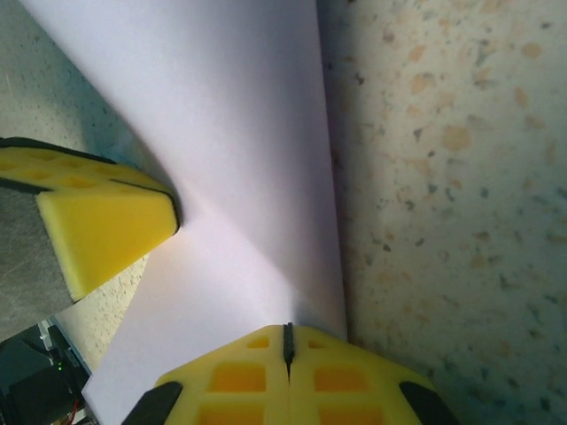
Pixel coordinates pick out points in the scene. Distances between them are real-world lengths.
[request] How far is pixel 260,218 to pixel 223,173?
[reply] 17 millimeters
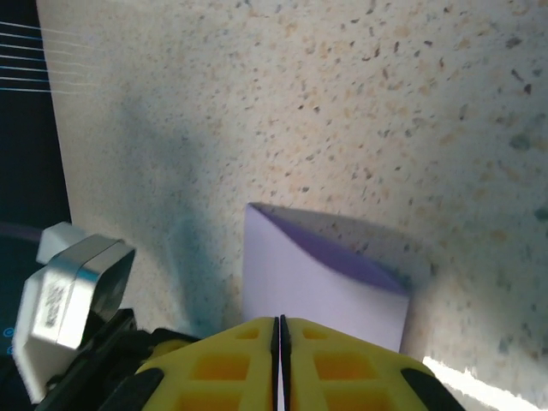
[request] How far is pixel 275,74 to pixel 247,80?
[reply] 20 millimeters
